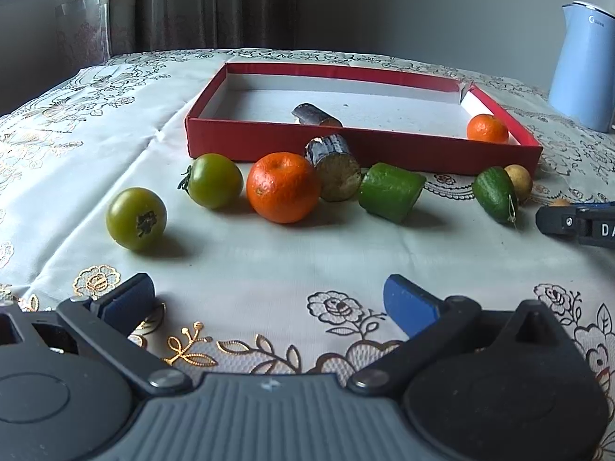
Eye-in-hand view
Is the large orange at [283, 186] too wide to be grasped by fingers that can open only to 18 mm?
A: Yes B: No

A

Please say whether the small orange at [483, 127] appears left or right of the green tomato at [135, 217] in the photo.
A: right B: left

A

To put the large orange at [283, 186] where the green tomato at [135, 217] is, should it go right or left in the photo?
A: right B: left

B

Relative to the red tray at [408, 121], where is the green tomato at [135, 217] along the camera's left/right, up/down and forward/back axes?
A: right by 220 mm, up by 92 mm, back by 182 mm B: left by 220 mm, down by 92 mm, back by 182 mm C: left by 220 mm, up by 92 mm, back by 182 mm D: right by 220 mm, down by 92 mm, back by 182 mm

B

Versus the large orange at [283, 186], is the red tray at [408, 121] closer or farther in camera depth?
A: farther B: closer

A

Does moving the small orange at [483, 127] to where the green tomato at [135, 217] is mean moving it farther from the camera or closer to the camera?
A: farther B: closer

B

